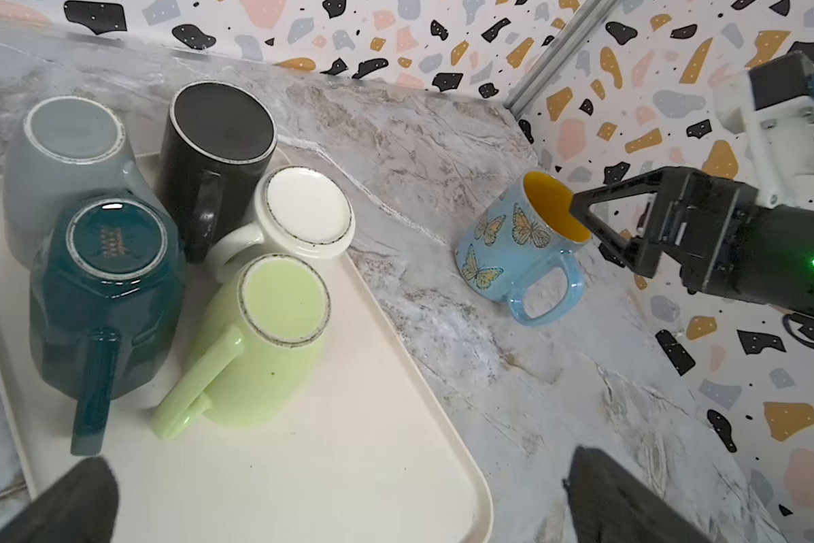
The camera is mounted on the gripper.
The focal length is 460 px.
For my lab report, what is the width of the light green mug at (256, 346), in millimetres?
69
For my lab report, what is the width of the black mug at (219, 134), in millimetres?
69
how long the black mug at (219, 134) in real life
(Unit: millimetres)
128
